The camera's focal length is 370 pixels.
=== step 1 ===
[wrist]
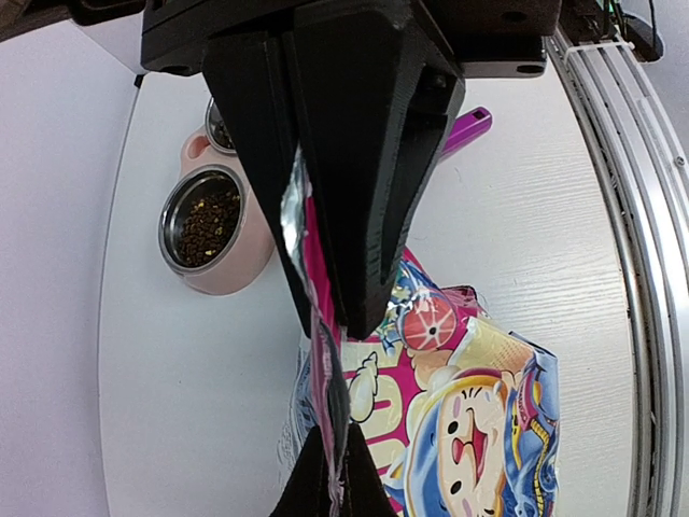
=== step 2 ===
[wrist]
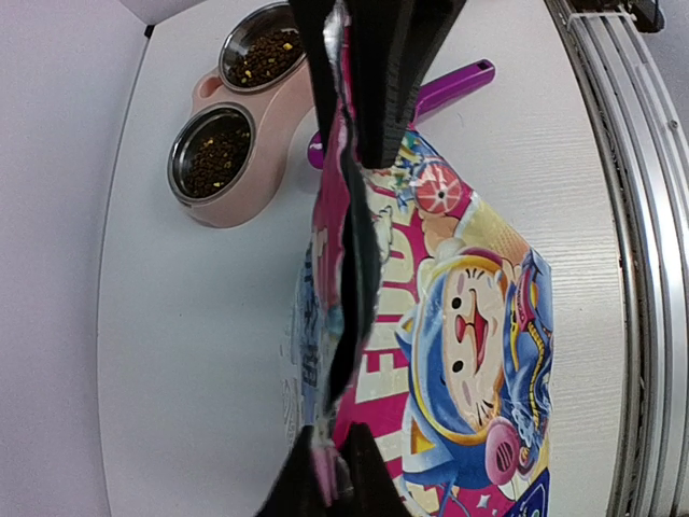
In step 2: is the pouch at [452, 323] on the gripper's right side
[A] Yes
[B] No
A
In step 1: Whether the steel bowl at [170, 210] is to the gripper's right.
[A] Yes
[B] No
B
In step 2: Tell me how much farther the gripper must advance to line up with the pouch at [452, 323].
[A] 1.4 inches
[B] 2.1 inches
B
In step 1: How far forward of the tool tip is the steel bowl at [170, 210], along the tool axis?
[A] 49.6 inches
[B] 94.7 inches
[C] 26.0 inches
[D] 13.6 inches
D
